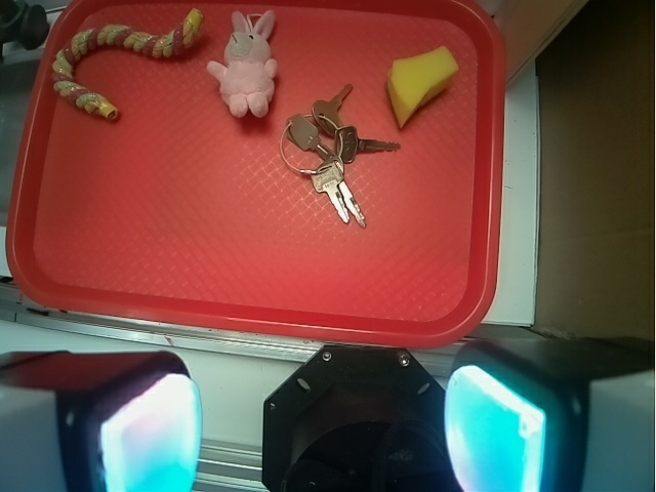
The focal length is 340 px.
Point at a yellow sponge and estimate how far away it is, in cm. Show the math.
Location: (420, 82)
Edges: (390, 100), (448, 50)
Span in the image = √((448 − 390)² + (100 − 50)²) = 77 px
True span ≈ 6.1 cm
Distance from the camera = focal length × true span ÷ span in the image = 340 × 6.1 ÷ 77 = 26.9 cm
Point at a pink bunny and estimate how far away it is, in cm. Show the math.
Location: (246, 74)
Edges: (207, 64), (277, 64)
Span in the image = 277 − 207 = 70 px
True span ≈ 5.6 cm
Distance from the camera = focal length × true span ÷ span in the image = 340 × 5.6 ÷ 70 = 27.2 cm
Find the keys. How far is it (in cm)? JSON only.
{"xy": [330, 154], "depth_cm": 28.0}
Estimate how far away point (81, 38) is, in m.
0.28
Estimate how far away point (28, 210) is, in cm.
28.2
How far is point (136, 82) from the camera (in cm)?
29.1
